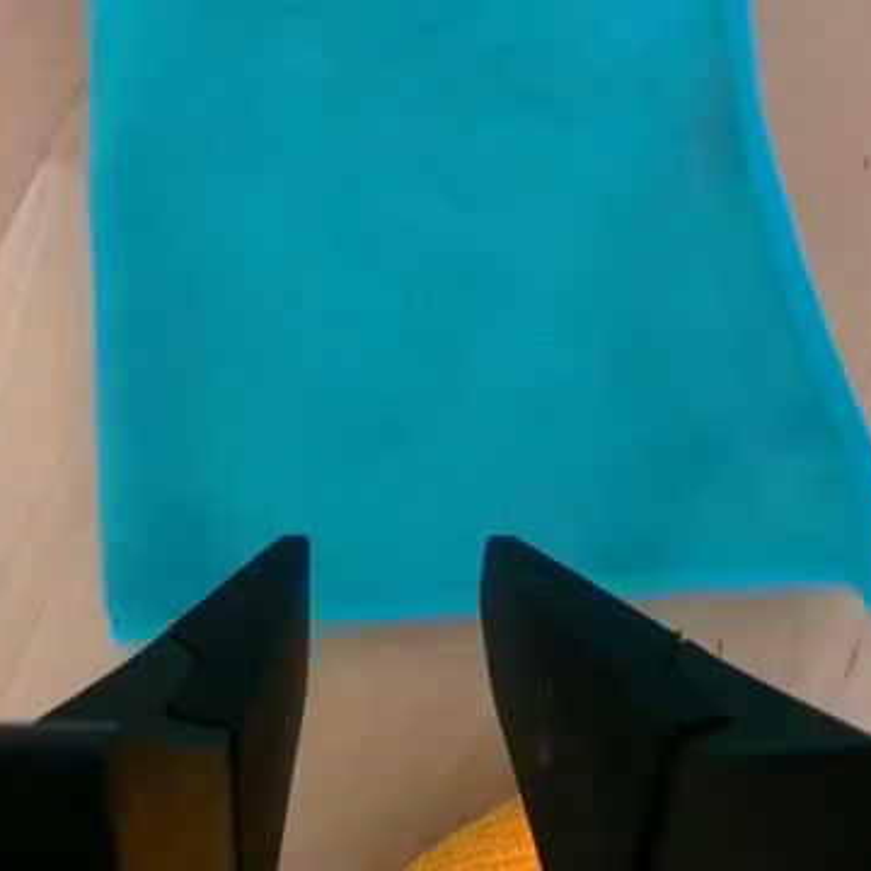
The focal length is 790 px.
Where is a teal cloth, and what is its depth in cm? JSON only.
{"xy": [463, 335], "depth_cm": 16.6}
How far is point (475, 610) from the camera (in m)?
0.15
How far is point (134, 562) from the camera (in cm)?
16.0
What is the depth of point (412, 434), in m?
0.16
